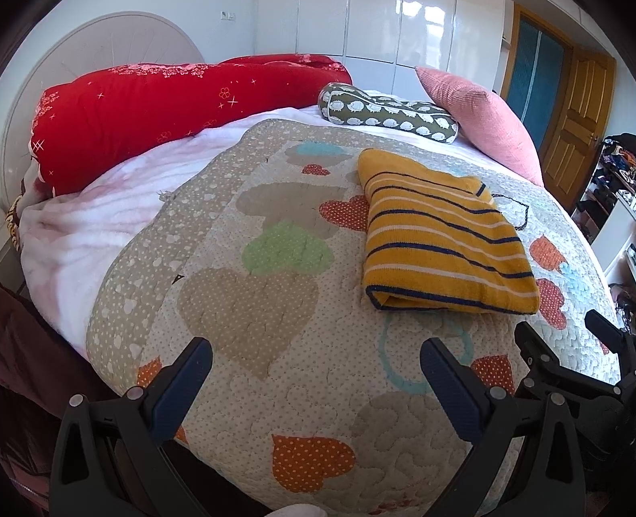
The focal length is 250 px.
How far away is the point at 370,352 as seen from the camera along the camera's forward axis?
18.2cm

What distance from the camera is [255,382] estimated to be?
0.16 metres

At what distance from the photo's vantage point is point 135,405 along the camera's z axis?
2.02 inches

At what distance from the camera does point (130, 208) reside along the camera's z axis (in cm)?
30.6

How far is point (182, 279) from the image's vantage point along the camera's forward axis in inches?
8.52

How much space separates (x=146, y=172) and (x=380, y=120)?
591 mm

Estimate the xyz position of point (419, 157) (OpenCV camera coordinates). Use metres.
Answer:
(0.214, -0.214, 0.460)

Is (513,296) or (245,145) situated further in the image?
(245,145)

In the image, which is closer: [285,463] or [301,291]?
[285,463]

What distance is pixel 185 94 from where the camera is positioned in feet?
1.42

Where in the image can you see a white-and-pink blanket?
[97, 222]

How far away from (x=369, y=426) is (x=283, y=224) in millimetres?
233

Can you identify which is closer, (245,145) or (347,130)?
(245,145)

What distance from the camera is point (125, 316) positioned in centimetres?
18.1

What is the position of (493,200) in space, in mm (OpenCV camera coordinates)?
(231, -79, 261)

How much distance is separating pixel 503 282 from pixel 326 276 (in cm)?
17.4

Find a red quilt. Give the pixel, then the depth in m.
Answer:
(130, 113), 0.362 m

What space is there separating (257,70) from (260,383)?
0.75 metres

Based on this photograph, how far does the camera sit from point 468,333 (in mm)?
196
